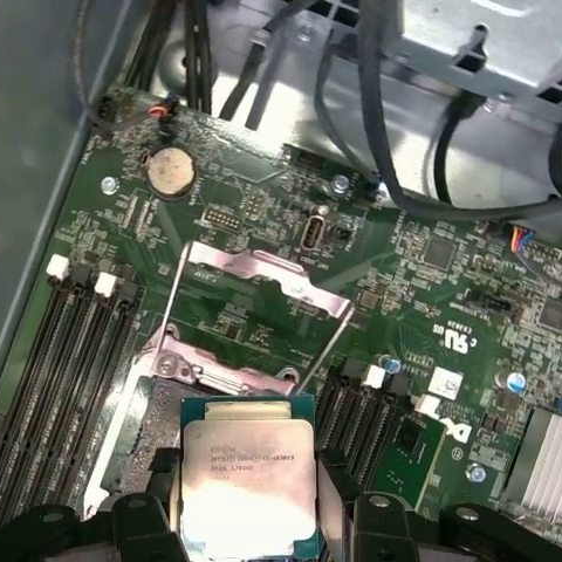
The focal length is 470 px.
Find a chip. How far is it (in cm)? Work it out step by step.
Position in the image: (439, 254)
Edge pixels: (435, 266), (445, 239)
Size in the image = √((445 − 435)² + (266 − 239)²) = 29 px
True size ≈ 1.2 cm
Depth = focal length × true size ÷ size in the image = 470 × 1.2 ÷ 29 = 19.4 cm
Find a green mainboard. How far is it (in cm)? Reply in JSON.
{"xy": [412, 272], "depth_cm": 20.4}
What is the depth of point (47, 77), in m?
0.158
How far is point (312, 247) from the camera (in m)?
0.190
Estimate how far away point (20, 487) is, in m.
0.200
